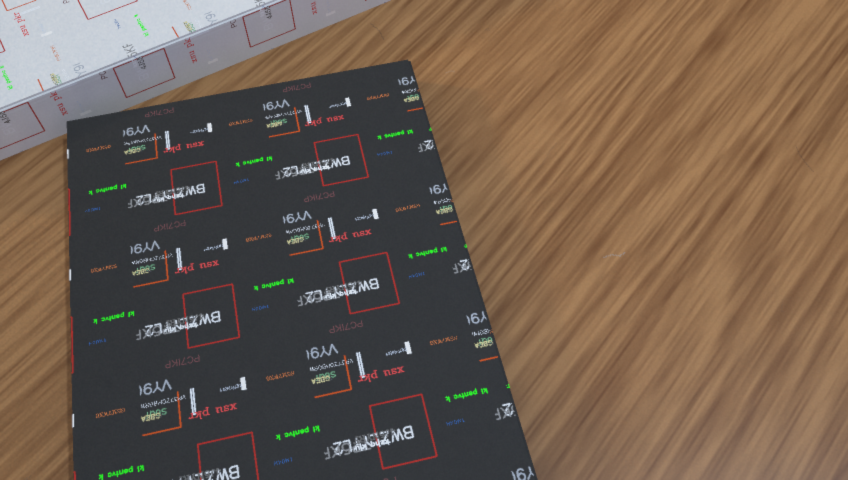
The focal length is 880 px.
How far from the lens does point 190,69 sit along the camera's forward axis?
0.362 meters

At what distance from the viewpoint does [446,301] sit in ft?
0.973

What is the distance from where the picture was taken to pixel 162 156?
0.331 m

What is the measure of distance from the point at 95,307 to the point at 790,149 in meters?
0.267

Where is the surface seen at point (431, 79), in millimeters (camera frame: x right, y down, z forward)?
(3, -67, 367)

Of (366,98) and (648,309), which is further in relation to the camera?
(366,98)

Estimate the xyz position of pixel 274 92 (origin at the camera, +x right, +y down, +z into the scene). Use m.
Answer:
(-0.059, -0.059, 0.347)

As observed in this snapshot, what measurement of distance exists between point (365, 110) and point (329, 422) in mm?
127

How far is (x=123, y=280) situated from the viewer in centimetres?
30.3

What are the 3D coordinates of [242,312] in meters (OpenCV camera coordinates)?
(-0.061, 0.024, 0.295)

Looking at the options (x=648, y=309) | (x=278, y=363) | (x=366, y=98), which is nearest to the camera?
(x=278, y=363)

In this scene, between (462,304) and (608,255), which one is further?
(608,255)

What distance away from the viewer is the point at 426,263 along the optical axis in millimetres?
305

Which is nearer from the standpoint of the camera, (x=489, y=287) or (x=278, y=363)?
(x=278, y=363)

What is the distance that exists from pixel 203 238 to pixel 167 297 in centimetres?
2.5

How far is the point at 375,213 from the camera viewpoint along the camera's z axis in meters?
0.316

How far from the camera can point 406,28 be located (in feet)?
1.255

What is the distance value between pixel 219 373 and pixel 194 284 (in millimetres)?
35

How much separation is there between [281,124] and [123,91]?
0.069 metres

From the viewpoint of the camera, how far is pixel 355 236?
31.1 cm

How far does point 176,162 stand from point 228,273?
0.055 m

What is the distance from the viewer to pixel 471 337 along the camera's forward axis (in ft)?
0.949

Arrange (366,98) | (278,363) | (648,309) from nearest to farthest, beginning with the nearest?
(278,363)
(648,309)
(366,98)
